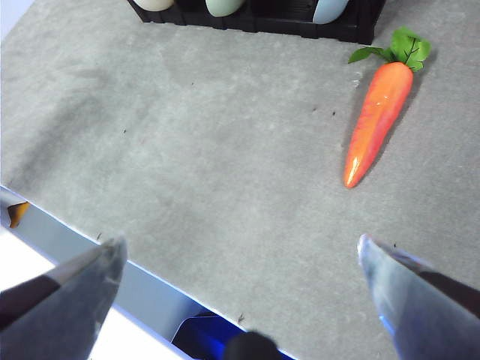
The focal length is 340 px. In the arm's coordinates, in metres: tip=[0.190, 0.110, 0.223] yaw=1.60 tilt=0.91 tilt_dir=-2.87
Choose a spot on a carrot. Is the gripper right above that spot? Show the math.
Carrot: at (391, 85)
Where the gripper would land: (312, 315)
Offset right in the image ≈ 0.102 m
Offset up in the image ≈ 0.210 m
Image right, in the arm's axes = (cos(yaw), sin(yaw)) = (cos(1.60), sin(1.60)) = (-0.029, 1.000)
Image up, in the arm's axes = (-sin(yaw), cos(yaw)) = (-1.000, -0.029)
Move = offset right × image right + offset up × image up = 0.102 × (-0.029, 1.000) + 0.210 × (-1.000, -0.029) = (-0.213, 0.096) m
Target = tip + move = (0.190, 0.110) + (-0.213, 0.096) = (-0.023, 0.206) m
Distance to move = √((-0.213)² + 0.096²) = 0.234 m
Lined up (within 0.02 m)? 0.234 ≥ 0.02, so no
